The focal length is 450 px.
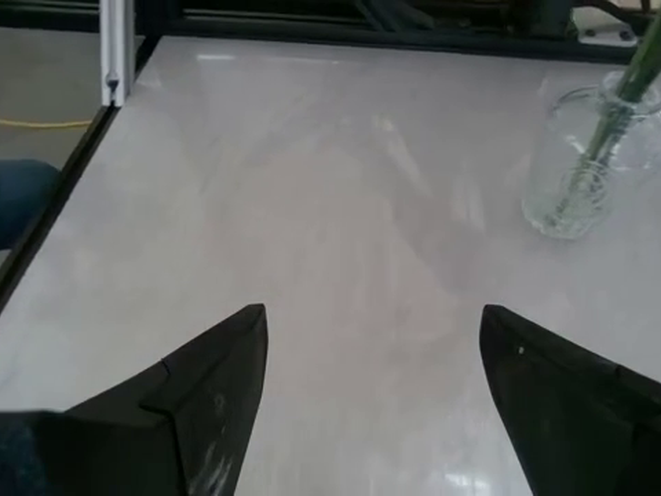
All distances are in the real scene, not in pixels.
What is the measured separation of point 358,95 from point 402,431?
275 mm

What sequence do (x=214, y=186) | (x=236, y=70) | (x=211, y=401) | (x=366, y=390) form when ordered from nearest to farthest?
(x=211, y=401), (x=366, y=390), (x=214, y=186), (x=236, y=70)

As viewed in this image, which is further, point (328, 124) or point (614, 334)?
point (328, 124)

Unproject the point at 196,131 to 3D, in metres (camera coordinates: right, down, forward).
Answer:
(-0.108, -0.094, 0.358)

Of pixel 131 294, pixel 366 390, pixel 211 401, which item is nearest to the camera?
pixel 211 401

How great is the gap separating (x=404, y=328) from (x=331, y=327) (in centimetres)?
4.3

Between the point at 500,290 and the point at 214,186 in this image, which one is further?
the point at 214,186

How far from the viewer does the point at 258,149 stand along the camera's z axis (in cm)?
34.7

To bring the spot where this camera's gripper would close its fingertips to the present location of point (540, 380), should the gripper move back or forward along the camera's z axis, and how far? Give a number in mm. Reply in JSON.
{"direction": "back", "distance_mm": 30}

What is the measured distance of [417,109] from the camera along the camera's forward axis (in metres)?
0.373

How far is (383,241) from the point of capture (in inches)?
11.71

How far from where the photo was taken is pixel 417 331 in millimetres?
261

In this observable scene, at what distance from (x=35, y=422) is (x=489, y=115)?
39.0 centimetres

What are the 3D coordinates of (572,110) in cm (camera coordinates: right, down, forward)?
(14.2, -8.0, 25.7)

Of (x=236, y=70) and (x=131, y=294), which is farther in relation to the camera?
(x=236, y=70)

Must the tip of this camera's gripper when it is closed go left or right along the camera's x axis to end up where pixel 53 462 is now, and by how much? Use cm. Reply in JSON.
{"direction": "left", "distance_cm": 3.4}

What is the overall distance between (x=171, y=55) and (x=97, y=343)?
0.285 meters

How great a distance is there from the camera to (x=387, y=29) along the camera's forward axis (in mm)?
410

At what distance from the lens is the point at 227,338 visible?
82mm

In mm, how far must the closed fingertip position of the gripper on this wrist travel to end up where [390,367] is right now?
150

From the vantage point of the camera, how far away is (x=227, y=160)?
34.0cm

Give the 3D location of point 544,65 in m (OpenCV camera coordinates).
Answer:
(0.199, -0.170, 0.409)

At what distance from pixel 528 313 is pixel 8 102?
196.0cm

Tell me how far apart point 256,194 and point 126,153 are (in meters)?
0.113

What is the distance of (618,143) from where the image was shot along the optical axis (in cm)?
23.7

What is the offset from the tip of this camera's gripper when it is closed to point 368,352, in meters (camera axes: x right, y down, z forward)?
(0.010, 0.041, 0.145)

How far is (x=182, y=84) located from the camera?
0.392m
